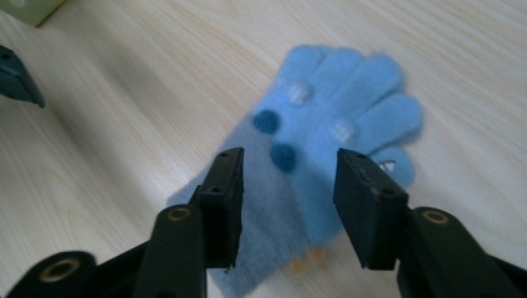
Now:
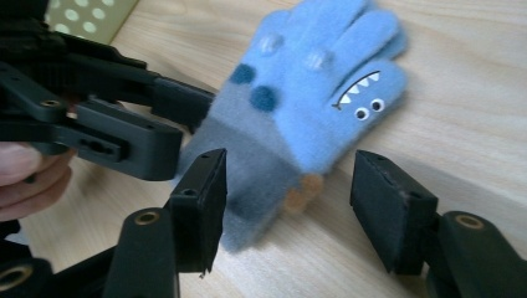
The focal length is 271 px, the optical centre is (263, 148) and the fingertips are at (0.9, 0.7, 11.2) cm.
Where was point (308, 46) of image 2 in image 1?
[337, 111]
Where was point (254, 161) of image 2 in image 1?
[264, 219]
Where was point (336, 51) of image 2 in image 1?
[362, 126]
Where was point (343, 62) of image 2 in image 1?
[367, 142]
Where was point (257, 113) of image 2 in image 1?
[275, 169]
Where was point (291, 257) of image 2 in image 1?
out of view
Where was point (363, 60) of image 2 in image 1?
[384, 144]
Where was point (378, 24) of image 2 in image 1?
[405, 114]
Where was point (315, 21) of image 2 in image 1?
[348, 85]
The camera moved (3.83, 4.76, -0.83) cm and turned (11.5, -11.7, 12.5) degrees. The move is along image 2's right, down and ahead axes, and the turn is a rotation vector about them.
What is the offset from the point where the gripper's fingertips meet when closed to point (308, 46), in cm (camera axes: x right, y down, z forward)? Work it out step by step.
Same point in image 1: (337, 111)
Lens distortion: small
Corrected for the turn = (337, 111) rotated by (-11.5, 11.7, -12.5) degrees = (394, 142)
Shift in y = 142 - 46 = 96 px
Pixels from centre = 142 - 148 = -6 px
Depth = (focal length * move down - pixels from centre * move ahead) / shift = (271 * 4.76 - (-6) * (-0.83)) / 96 = (1289.96 - 4.98) / 96 = 1284.98 / 96 = 13.4 cm
Right of the camera = (x - centre x) * depth / focal length = (308 - 263) * 13.4 / 271 = 2.2 cm
Down from the camera = (y - centre y) * depth / focal length = (46 - 148) * 13.4 / 271 = -5.0 cm
Offset = (right, down, depth) - fingertips = (2.2, -5.0, 13.4) - (0.9, 0.7, 11.2) = (1.3, -5.7, 2.2) cm
Would the fingertips close on that exact spot? no
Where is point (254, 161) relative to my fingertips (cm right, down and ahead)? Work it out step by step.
Same point in image 1: (264, 219)
Lens distortion: small
Corrected for the turn = (264, 219) rotated by (-11.5, 11.7, -12.5) degrees = (346, 275)
Shift in y = 275 - 161 = 114 px
Pixels from centre = 275 - 148 = 127 px
Depth = (focal length * move down - pixels from centre * move ahead) / shift = (271 * 4.76 - 127 * (-0.83)) / 114 = (1289.96 - (-105.41)) / 114 = 1395.37 / 114 = 12.2 cm
Right of the camera = (x - centre x) * depth / focal length = (254 - 263) * 12.2 / 271 = -0.4 cm
Down from the camera = (y - centre y) * depth / focal length = (161 - 148) * 12.2 / 271 = 0.6 cm
Offset = (right, down, depth) - fingertips = (-0.4, 0.6, 12.2) - (0.9, 0.7, 11.2) = (-1.3, -0.1, 1.0) cm
Would the fingertips close on that exact spot? maybe
